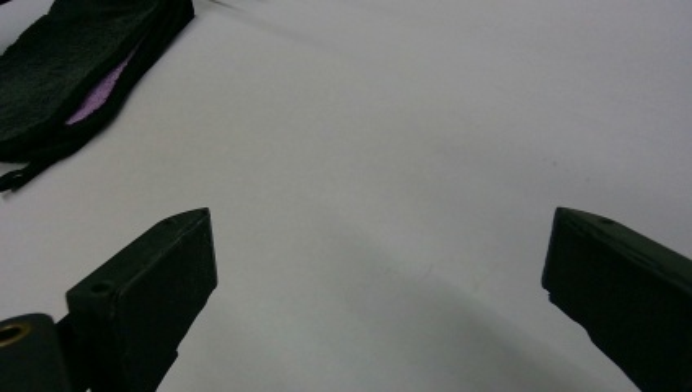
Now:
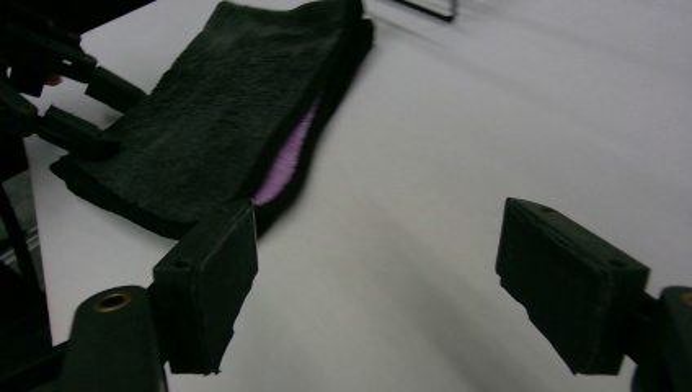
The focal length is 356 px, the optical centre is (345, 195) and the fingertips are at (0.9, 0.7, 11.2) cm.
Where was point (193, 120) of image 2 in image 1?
[25, 76]
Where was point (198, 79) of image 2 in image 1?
[36, 49]
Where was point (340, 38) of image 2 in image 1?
[156, 8]
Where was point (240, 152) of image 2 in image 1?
[59, 91]
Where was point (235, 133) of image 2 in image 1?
[58, 79]
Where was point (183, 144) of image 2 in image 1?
[13, 93]
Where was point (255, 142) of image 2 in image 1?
[72, 83]
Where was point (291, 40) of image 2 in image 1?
[118, 13]
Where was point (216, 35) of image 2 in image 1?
[58, 15]
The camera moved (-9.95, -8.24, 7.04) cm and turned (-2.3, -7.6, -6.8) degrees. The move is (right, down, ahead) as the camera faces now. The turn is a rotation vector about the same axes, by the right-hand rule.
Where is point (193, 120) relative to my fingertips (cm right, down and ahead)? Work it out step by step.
Match in image 1: (25, 76)
Lens distortion: small
With the camera's turn undone = (25, 76) rotated by (2.3, 7.6, 6.8) degrees = (113, 41)
Disparity in x = 113 - 193 = -80 px
Pixels from centre = 113 - 345 = -232 px
Depth = (focal length * move right - pixels from centre * move ahead) / disparity = (356 * (-9.95) - (-232) * 7.04) / (-80) = (-3542.2 - (-1633.28)) / (-80) = -1908.92 / (-80) = 23.9 cm
Right of the camera = (x - centre x) * depth / focal length = (193 - 345) * 23.9 / 356 = -10.2 cm
Down from the camera = (y - centre y) * depth / focal length = (120 - 195) * 23.9 / 356 = -5.0 cm
Offset = (right, down, depth) - fingertips = (-10.2, -5.0, 23.9) - (0.9, 0.7, 11.2) = (-11.1, -5.7, 12.7) cm
Would the fingertips close on that exact spot? no
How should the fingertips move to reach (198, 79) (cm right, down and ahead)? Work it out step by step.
Match in image 1: (36, 49)
Lens distortion: small
With the camera's turn undone = (36, 49) rotated by (2.3, 7.6, 6.8) degrees = (124, 16)
Disparity in x = 124 - 198 = -74 px
Pixels from centre = 124 - 345 = -221 px
Depth = (focal length * move right - pixels from centre * move ahead) / disparity = (356 * (-9.95) - (-221) * 7.04) / (-74) = (-3542.2 - (-1555.84)) / (-74) = -1986.36 / (-74) = 26.8 cm
Right of the camera = (x - centre x) * depth / focal length = (198 - 345) * 26.8 / 356 = -11.1 cm
Down from the camera = (y - centre y) * depth / focal length = (79 - 195) * 26.8 / 356 = -8.7 cm
Offset = (right, down, depth) - fingertips = (-11.1, -8.7, 26.8) - (0.9, 0.7, 11.2) = (-12.0, -9.4, 15.6) cm
Would the fingertips close on that exact spot? no
